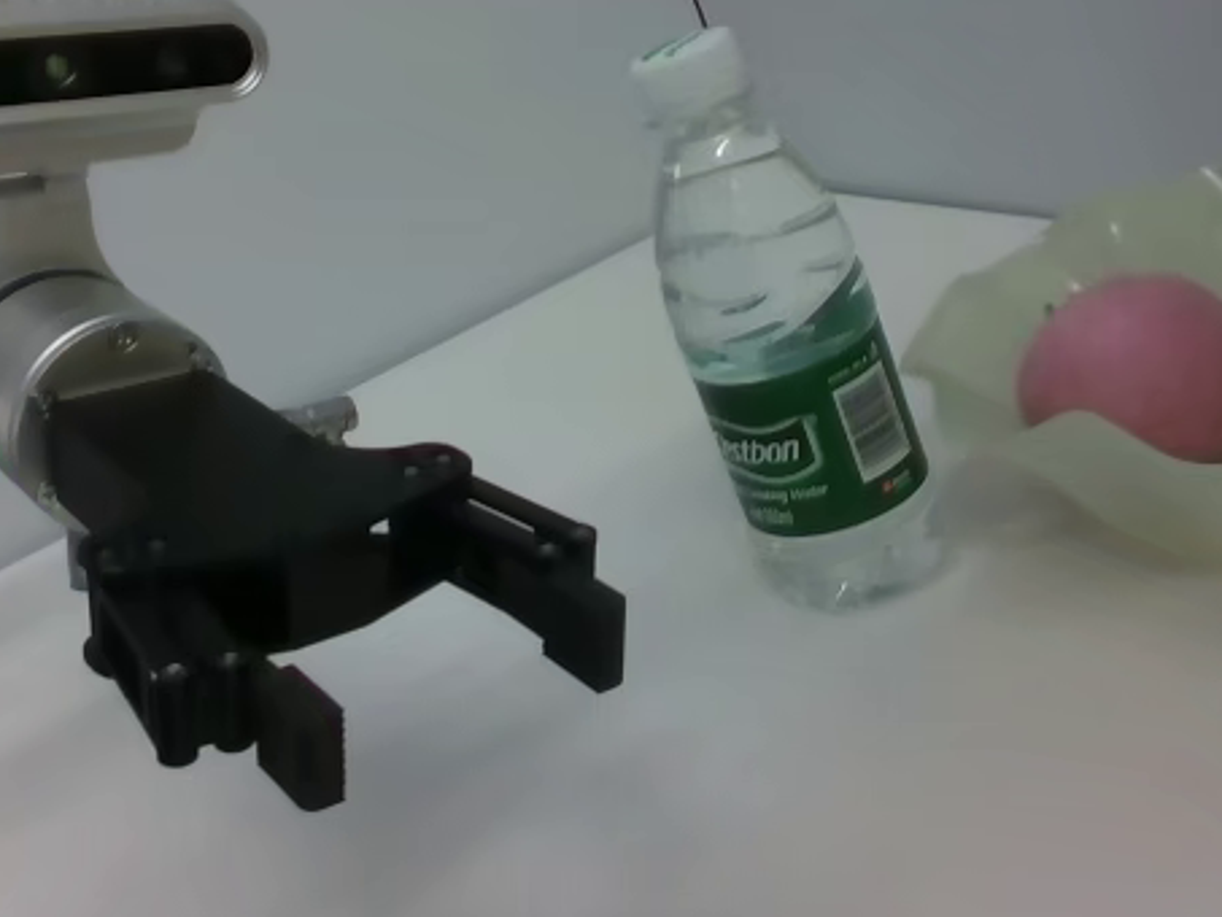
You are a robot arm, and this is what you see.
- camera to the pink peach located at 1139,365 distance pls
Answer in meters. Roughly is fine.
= 0.48
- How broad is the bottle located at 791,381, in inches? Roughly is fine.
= 2
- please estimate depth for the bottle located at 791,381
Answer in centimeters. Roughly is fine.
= 48
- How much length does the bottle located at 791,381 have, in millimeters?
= 179
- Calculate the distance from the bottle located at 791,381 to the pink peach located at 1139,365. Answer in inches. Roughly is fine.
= 4
